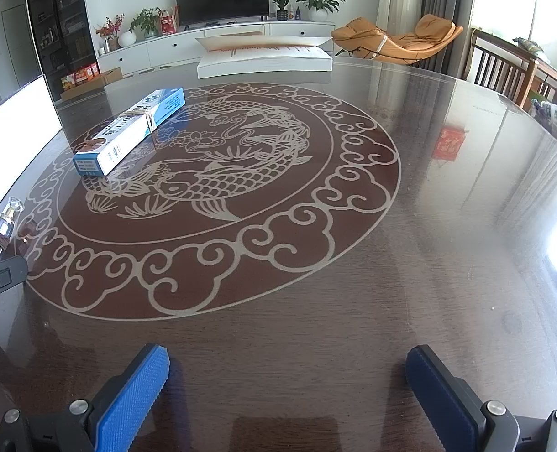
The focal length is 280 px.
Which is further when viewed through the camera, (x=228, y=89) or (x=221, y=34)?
(x=221, y=34)

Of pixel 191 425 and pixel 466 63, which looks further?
pixel 466 63

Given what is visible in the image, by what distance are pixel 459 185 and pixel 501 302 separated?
0.364 ft

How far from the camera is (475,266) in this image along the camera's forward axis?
0.476 ft

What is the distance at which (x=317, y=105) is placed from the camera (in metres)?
0.296

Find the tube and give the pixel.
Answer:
(0, 236)

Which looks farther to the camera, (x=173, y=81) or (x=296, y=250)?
(x=173, y=81)

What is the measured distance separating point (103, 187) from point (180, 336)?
0.526ft

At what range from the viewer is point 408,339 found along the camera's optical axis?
116 millimetres

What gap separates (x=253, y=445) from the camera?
0.285 ft

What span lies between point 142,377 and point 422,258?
0.155 metres

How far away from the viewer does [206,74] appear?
392 mm

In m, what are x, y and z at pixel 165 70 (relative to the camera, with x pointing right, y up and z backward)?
(-0.222, 0.320, -0.472)

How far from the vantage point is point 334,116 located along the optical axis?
0.274 meters

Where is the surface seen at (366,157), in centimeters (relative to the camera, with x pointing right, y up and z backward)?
(7.2, 5.8, -22.1)

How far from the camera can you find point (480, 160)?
23.6cm

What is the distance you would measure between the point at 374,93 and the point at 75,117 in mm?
466

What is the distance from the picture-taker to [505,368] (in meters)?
0.099
